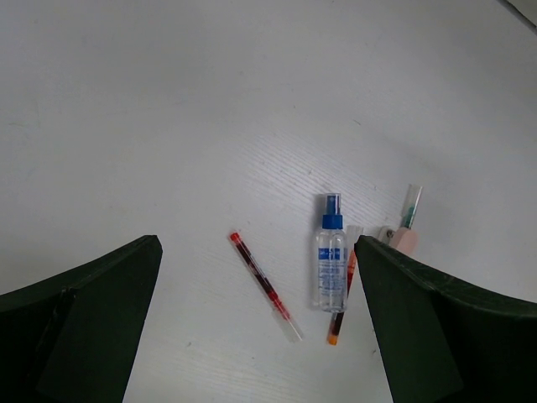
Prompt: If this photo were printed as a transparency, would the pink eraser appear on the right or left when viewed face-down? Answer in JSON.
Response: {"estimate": "left"}

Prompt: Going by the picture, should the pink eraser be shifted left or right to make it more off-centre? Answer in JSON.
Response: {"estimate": "right"}

